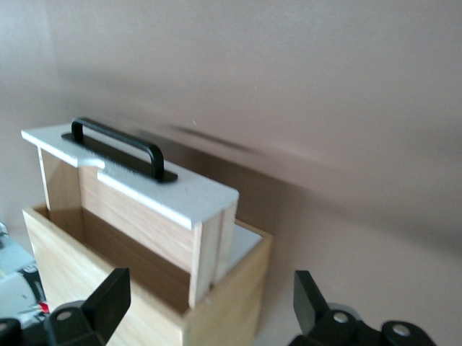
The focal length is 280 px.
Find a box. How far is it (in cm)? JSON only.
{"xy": [198, 264], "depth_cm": 27.6}
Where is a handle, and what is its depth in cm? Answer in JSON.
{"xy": [156, 172], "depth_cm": 29.8}
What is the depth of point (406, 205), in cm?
30.9
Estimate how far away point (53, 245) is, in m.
0.41
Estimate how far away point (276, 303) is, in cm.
47.2
